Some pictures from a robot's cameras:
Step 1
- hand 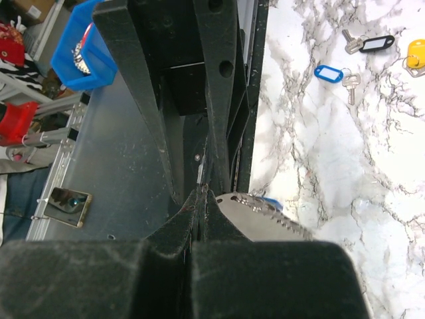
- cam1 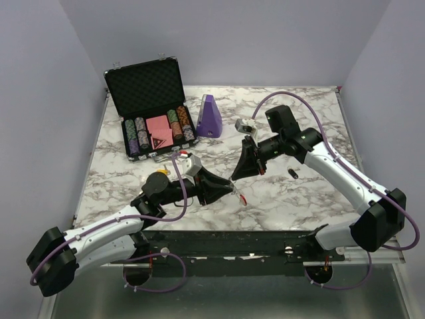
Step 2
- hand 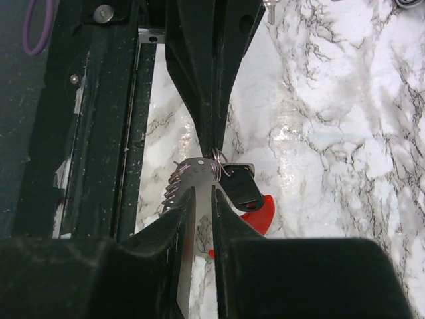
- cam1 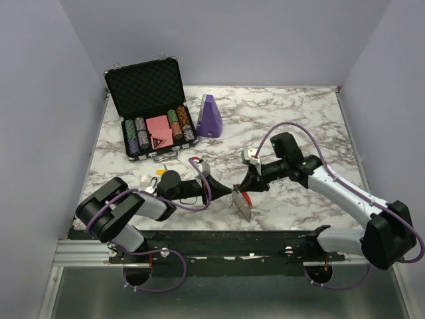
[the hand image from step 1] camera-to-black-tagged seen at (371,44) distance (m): 0.386
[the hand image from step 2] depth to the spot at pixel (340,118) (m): 0.288
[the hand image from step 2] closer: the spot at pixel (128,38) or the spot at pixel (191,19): spot at pixel (191,19)
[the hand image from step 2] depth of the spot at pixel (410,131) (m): 0.275
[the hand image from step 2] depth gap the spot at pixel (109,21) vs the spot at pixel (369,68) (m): 0.059
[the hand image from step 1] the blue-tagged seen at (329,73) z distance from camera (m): 0.411
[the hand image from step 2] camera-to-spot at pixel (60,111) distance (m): 0.335
